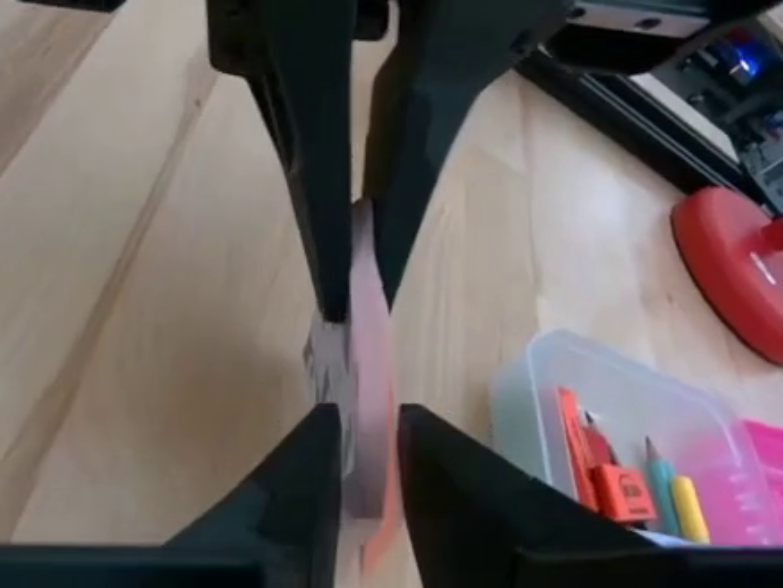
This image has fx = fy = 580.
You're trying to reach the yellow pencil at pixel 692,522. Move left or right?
right
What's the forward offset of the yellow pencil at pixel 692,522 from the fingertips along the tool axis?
10.7 centimeters
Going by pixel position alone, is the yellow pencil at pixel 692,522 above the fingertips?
no
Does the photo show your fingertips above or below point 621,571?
above
